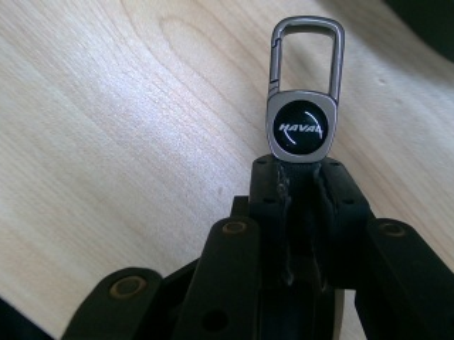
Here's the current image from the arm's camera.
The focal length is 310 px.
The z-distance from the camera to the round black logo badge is 0.088m.
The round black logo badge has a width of 0.015m.
